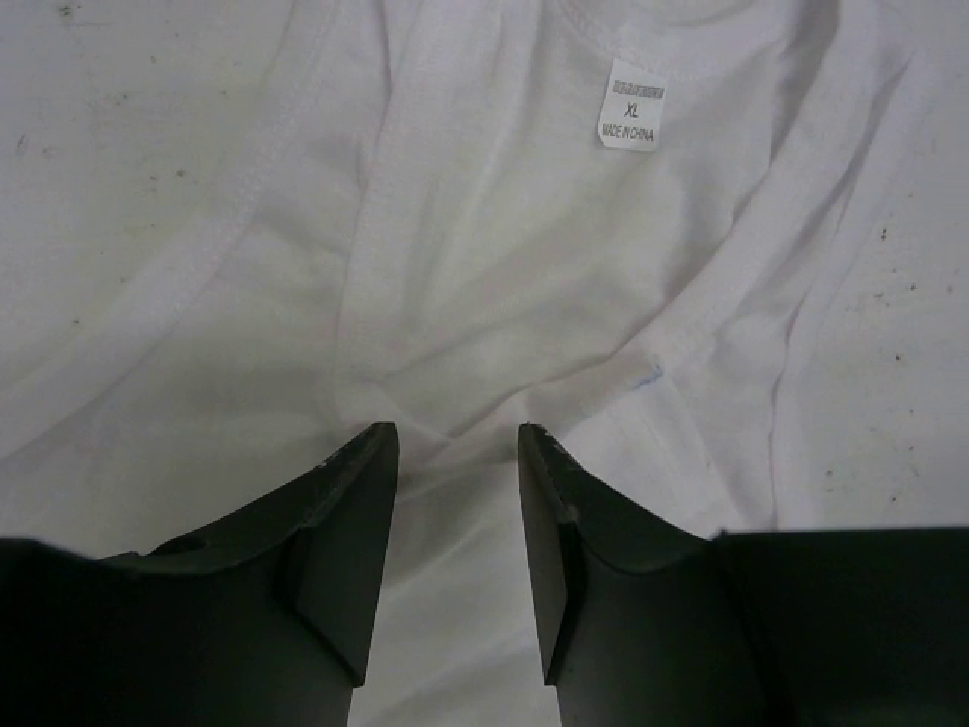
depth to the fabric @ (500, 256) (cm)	17
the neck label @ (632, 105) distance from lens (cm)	17
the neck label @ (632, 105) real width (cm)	2
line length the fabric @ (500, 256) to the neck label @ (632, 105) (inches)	2
